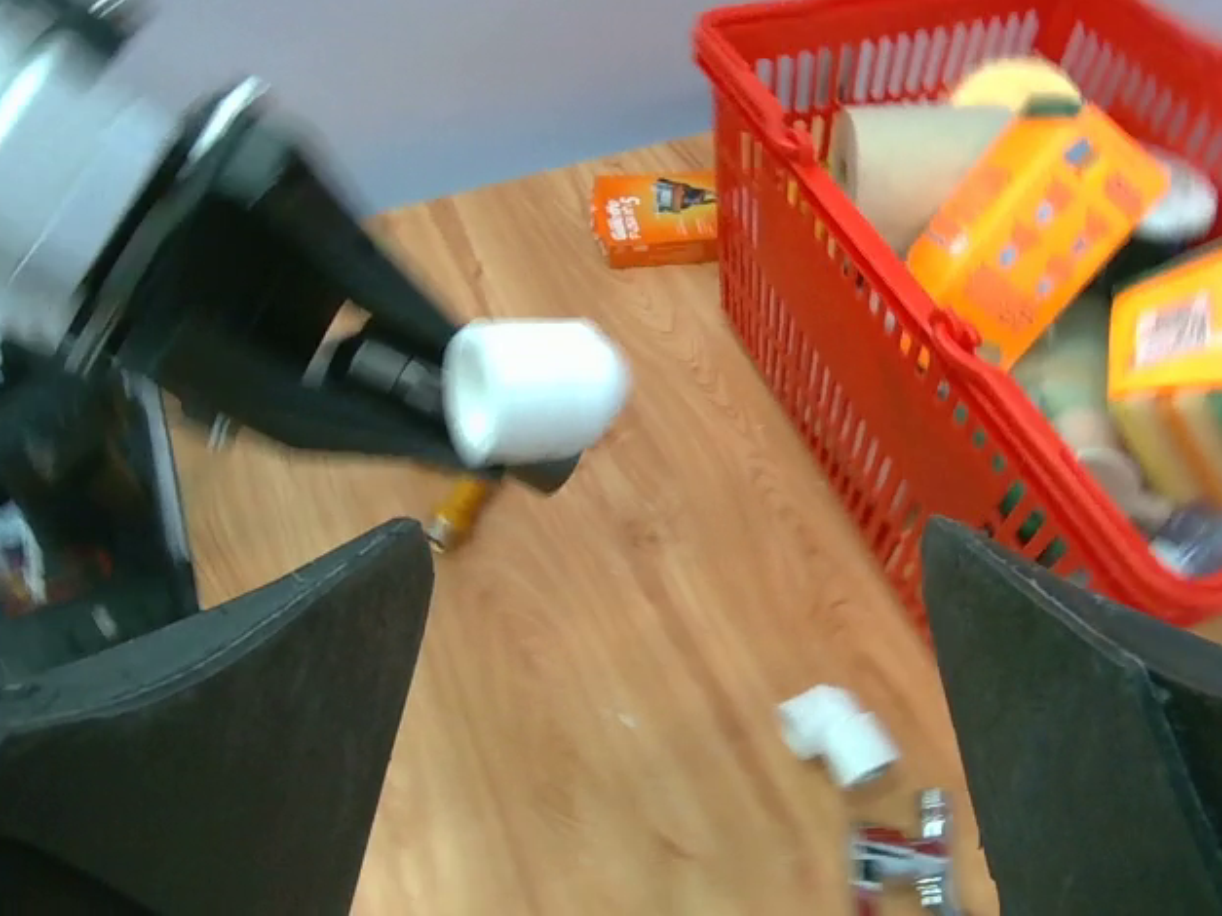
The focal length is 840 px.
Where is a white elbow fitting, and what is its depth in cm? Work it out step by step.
Pixel: (835, 731)
Edge pixels: (793, 697), (878, 775)
Size in the image = sqrt((878 - 793)**2 + (775 - 697)**2) = 115 px
Physical size ~ 6.1 cm
Distance = focal length * physical size / size in the image = 840 * 6.1 / 115 = 44.6 cm
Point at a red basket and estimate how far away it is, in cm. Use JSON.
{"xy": [932, 439], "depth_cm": 42.6}
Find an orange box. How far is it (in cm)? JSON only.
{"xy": [649, 209], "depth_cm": 74.6}
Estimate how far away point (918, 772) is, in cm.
48.4
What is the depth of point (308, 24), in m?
0.66
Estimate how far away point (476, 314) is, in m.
0.69
